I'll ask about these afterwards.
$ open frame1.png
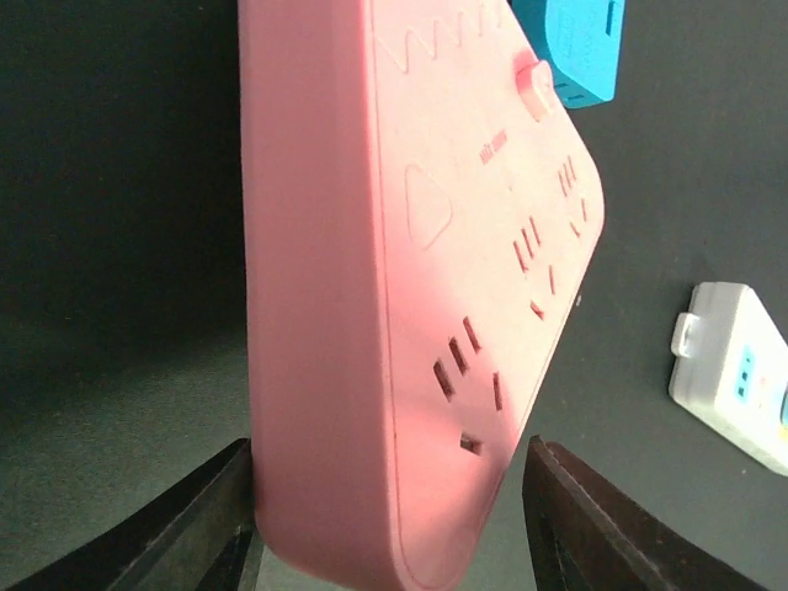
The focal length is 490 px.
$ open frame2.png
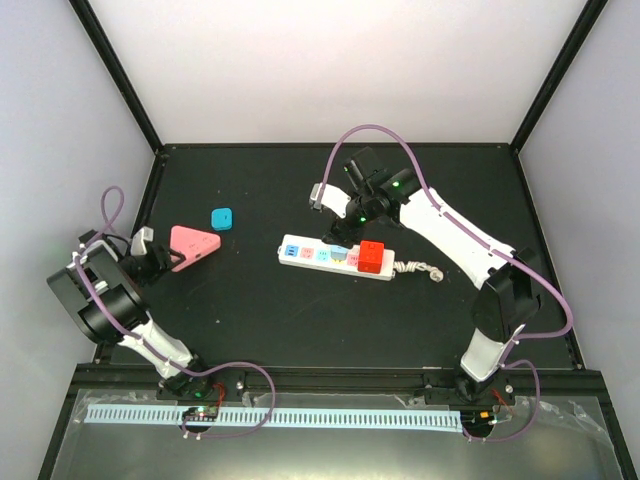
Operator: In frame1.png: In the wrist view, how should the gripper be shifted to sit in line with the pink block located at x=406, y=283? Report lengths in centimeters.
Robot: right: 0.1 and up: 4.2
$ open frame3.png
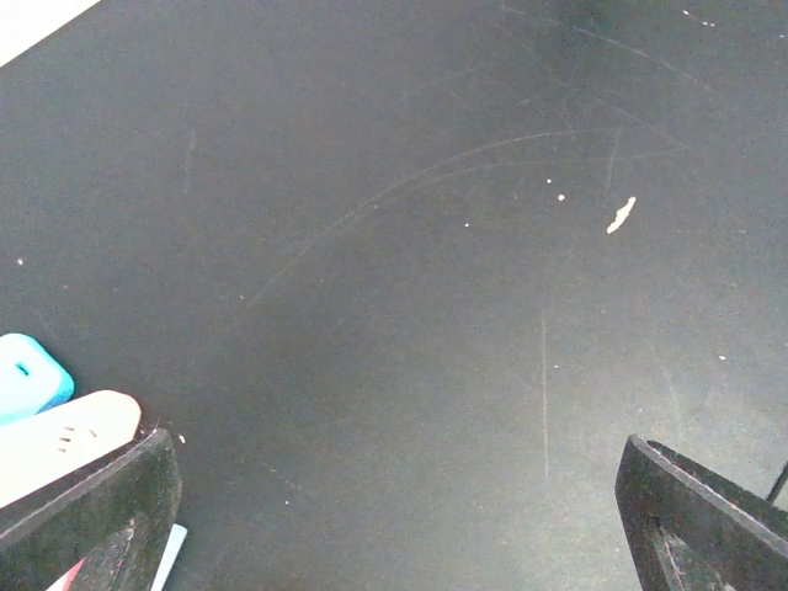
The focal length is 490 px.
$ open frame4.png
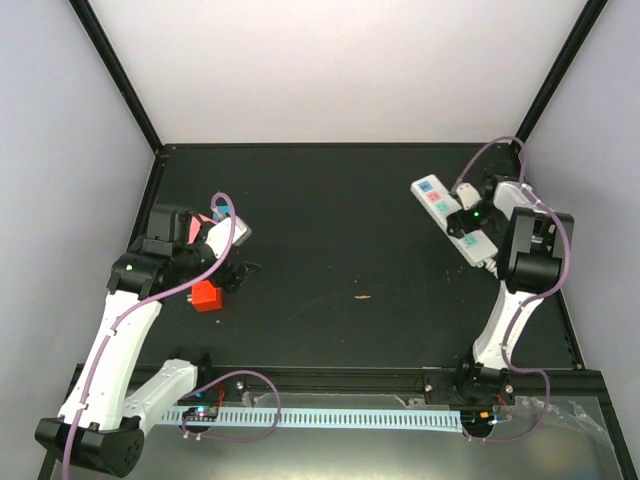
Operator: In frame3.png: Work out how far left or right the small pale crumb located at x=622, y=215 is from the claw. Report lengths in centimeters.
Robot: right: 17.3
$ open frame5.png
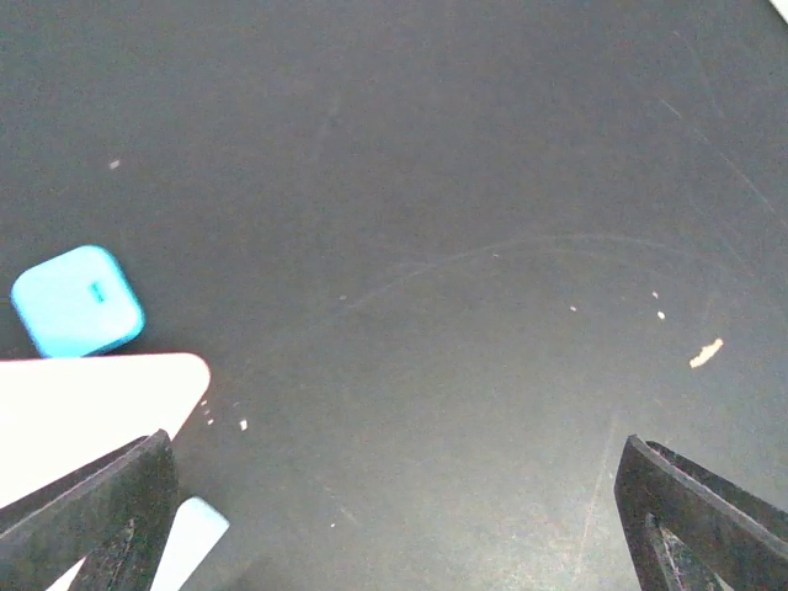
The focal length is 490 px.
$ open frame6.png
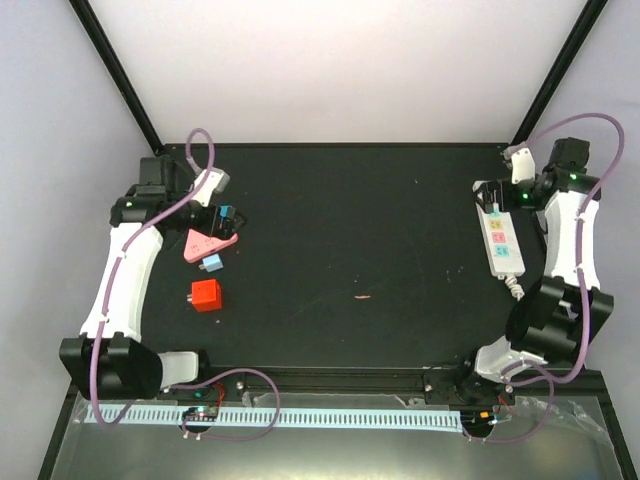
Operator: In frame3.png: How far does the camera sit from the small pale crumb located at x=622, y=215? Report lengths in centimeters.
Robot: 37.6
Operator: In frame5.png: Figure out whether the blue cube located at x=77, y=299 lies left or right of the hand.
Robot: left
